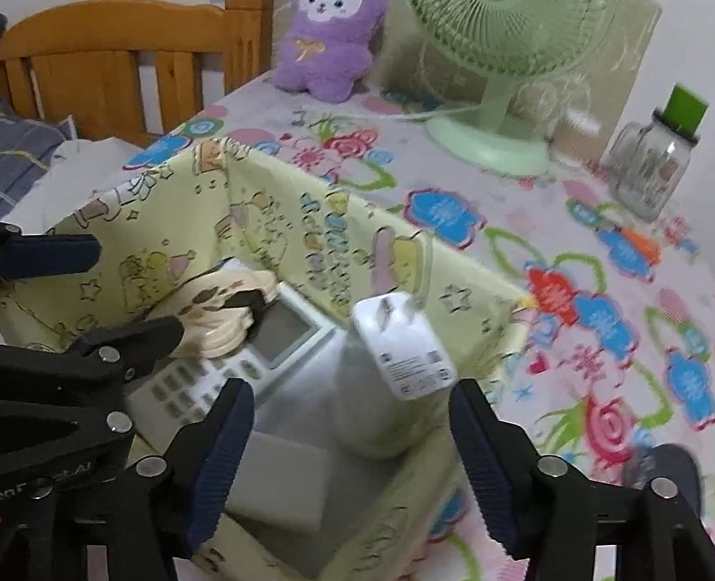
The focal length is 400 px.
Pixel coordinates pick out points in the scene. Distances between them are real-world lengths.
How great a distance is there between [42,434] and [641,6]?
695 millimetres

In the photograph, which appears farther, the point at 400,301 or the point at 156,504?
the point at 400,301

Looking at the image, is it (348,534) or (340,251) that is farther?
(340,251)

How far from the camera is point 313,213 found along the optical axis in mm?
201

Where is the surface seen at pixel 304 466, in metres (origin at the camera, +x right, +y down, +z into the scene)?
(-0.023, 0.076, 0.162)

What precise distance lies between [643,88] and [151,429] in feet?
2.258

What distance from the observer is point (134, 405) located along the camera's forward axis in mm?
172

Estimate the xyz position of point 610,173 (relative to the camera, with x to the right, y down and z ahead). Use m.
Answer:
(0.382, -0.175, 0.504)

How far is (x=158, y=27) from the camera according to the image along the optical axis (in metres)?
0.532

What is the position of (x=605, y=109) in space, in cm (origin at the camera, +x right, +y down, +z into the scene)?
(37.3, -26.9, 47.7)

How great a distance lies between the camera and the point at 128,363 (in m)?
0.115

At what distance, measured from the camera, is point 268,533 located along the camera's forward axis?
0.532 ft

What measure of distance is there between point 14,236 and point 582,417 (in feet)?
1.080

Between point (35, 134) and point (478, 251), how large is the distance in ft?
3.077

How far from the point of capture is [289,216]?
0.211 meters

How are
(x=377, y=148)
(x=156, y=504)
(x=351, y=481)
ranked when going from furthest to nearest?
(x=377, y=148)
(x=351, y=481)
(x=156, y=504)

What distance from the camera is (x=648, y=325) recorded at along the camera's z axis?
0.992ft

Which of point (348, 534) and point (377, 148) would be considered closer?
point (348, 534)

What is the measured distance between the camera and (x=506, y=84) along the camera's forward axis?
16.10 inches

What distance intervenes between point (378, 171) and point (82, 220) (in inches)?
11.51

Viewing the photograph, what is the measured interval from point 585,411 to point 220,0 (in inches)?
28.80

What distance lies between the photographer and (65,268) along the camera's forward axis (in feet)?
0.474

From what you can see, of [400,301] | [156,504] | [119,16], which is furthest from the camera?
[119,16]
